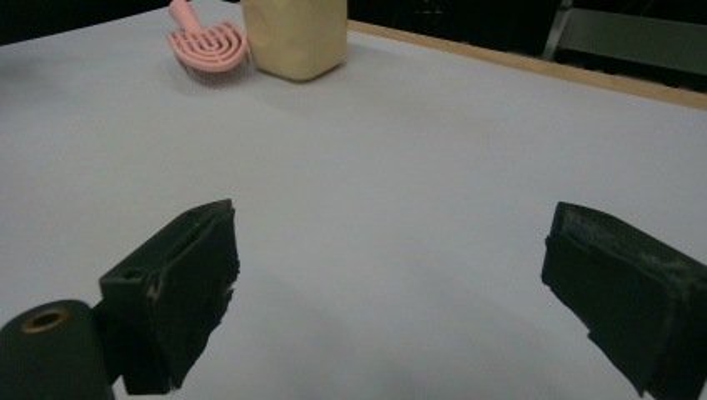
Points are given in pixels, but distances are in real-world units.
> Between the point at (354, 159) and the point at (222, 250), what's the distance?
19.1 cm.
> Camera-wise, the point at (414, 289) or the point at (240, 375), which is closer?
The point at (240, 375).
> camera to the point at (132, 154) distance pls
27.4 cm.
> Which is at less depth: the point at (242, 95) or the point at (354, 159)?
The point at (354, 159).
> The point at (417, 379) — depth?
14.8 cm.
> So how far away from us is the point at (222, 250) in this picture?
8.1 cm.
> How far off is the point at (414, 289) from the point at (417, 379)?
4.4 cm.
